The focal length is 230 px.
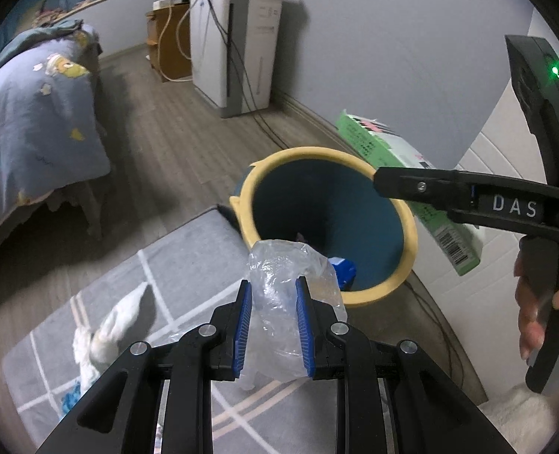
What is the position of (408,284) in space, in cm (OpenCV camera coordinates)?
(35.3, 15.6, 54.4)

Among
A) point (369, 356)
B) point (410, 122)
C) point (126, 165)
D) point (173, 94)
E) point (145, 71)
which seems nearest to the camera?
point (369, 356)

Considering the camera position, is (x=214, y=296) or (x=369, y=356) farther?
(x=214, y=296)

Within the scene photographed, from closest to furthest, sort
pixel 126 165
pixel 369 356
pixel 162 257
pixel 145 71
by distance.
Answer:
pixel 369 356 → pixel 162 257 → pixel 126 165 → pixel 145 71

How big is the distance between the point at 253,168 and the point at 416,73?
1.710 feet

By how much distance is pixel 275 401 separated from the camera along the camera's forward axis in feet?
0.63

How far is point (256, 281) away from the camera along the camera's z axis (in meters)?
0.12

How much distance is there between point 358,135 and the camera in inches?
5.30

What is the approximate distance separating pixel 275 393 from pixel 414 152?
0.26m

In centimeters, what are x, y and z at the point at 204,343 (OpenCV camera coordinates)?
(-2.5, 4.0, 6.8)

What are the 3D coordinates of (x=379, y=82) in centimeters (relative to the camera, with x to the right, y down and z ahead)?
(29.7, -42.4, 53.1)

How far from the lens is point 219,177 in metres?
0.67

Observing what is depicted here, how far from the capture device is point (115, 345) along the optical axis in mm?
178

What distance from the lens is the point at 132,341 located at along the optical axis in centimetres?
20.2

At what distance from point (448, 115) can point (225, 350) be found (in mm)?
654

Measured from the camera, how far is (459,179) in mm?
63

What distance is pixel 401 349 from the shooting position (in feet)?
0.21

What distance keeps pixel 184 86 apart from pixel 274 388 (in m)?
1.38

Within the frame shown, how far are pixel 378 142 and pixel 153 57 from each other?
5.582ft

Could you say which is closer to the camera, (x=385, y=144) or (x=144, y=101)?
(x=385, y=144)

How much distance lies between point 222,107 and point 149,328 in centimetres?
85.1

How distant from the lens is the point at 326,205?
1.514 feet

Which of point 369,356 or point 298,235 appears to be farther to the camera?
point 298,235
